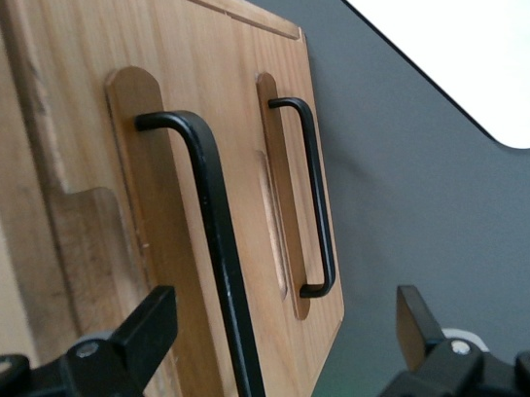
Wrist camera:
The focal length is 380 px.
Operator: How far is the black handle seen at x=319, y=290 laterally from where the fingertips are in mm?
Robot: 20 millimetres right.
Operator: the depth at the black handle seen at x=319, y=290 in mm?
Robot: Roughly 313 millimetres.
